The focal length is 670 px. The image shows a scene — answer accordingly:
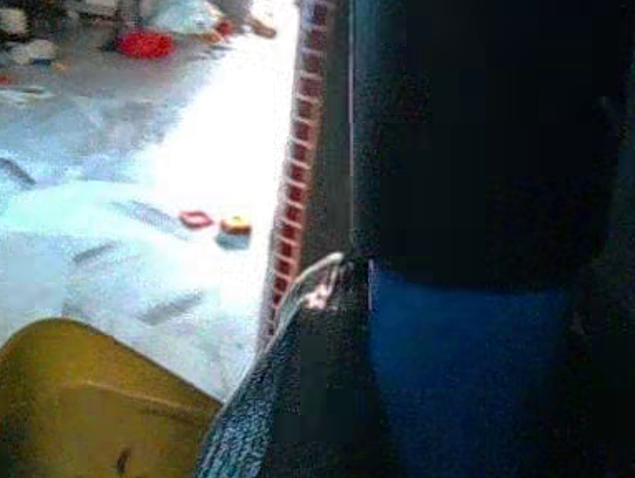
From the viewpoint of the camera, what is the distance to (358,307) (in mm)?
68

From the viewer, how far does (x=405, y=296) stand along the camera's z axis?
0.062 m

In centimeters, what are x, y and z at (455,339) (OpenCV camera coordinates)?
(1.3, 0.9, 6.1)

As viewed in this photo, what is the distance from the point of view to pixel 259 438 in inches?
2.37

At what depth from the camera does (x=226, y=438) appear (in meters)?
0.062

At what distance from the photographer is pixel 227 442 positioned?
62mm

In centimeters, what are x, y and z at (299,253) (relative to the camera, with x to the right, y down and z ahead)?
(-1.6, 1.4, 64.0)

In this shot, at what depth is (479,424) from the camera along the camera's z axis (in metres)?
0.064

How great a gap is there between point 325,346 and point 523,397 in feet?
0.065

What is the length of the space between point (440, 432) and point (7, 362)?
64.4cm

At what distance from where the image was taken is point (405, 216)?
0.196 feet

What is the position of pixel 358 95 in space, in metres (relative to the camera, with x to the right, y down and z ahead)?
(0.004, -0.013, 0.062)

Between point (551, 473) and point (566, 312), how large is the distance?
17mm

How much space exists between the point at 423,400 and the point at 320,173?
54.0 centimetres

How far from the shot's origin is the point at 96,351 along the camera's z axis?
691 millimetres

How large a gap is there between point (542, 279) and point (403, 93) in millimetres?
21

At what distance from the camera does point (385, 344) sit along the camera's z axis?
2.55 inches
